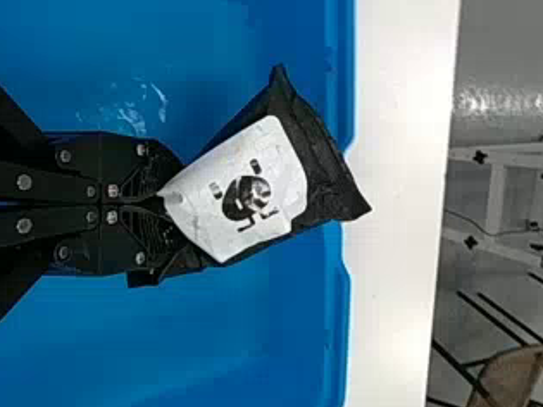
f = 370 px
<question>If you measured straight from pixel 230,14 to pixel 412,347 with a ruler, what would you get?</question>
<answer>38.7 cm</answer>
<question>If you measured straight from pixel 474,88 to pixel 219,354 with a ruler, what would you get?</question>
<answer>164.9 cm</answer>
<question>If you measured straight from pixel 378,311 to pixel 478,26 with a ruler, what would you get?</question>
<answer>155.2 cm</answer>
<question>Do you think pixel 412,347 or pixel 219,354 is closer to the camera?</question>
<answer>pixel 219,354</answer>
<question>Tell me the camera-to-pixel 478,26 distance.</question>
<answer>145.3 cm</answer>
